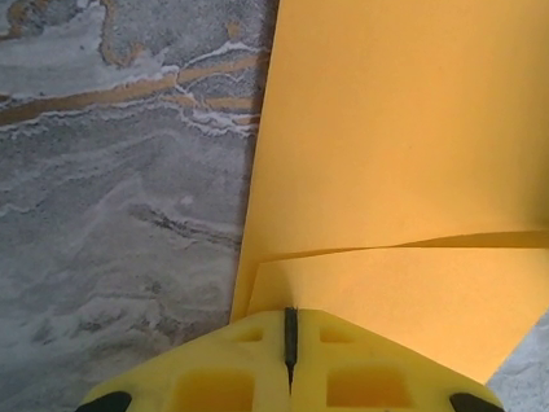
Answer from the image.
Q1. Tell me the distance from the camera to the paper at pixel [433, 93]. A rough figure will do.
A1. About 0.10 m from the camera.

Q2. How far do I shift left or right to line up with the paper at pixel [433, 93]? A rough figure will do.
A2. 0.03 m right.

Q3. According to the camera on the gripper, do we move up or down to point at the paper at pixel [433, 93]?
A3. Up, in the image.

